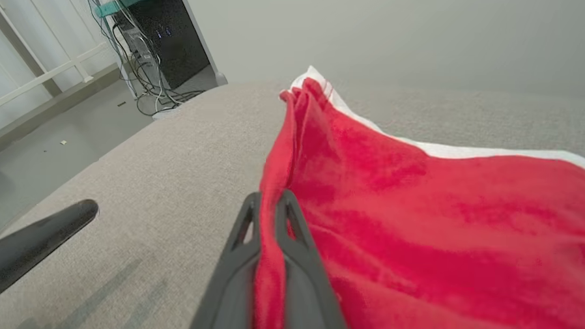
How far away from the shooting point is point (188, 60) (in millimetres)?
1617

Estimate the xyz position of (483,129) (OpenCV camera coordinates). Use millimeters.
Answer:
(144, -27, 256)

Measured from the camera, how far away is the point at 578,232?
0.487ft

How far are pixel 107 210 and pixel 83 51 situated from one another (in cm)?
225.0

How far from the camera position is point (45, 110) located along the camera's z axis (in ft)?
6.318

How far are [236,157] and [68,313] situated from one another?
0.192 m

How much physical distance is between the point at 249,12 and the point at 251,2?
3.0 cm

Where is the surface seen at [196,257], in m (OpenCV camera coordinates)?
(-0.070, 0.068, 0.227)

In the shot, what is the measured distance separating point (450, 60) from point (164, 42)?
4.289 ft

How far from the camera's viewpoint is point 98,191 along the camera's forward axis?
1.189 ft

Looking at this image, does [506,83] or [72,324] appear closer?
[72,324]

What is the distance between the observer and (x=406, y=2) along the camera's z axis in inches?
22.08

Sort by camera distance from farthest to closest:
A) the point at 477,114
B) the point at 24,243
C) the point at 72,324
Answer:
the point at 477,114 → the point at 72,324 → the point at 24,243

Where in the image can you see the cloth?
(435, 238)

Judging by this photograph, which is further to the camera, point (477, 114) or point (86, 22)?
point (86, 22)

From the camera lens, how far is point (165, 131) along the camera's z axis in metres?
0.451

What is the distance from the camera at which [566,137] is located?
0.741 feet

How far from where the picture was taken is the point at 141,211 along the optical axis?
11.64 inches
